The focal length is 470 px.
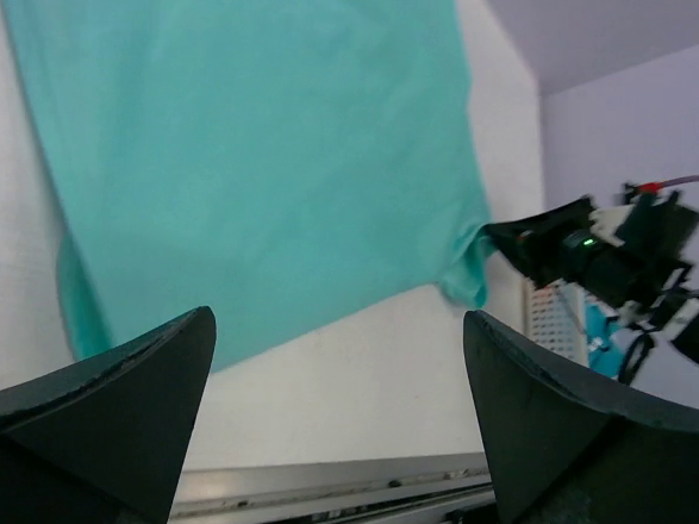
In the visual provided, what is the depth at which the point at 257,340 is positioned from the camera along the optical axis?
0.319 meters

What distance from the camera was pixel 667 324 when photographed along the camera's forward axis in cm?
40.5

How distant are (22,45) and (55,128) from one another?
0.041 m

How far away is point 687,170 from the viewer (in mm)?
779

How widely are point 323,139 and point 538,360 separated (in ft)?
1.063

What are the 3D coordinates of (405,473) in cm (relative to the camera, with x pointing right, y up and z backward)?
(5.2, -19.6, -43.0)

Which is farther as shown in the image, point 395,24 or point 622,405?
point 395,24

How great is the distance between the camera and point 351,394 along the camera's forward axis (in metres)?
0.383

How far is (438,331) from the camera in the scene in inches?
19.53

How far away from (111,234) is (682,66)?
984mm

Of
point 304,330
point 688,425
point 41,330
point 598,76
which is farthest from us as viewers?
point 598,76

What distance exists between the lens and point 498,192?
2.201 ft

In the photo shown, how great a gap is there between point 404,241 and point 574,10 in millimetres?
597

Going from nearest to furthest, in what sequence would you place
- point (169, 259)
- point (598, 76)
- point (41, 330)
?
point (41, 330) < point (169, 259) < point (598, 76)

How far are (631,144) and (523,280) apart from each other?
0.388 metres

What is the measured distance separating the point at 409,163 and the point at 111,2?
0.300m

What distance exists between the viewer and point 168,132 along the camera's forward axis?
286 millimetres

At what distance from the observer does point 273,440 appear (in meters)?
0.318

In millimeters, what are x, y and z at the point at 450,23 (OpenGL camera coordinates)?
(131, 310, -603)

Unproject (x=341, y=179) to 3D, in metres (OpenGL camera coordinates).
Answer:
(-0.007, 0.071, -0.403)

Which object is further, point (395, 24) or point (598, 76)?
point (598, 76)

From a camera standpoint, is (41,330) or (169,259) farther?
(169,259)

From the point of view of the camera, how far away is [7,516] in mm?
65
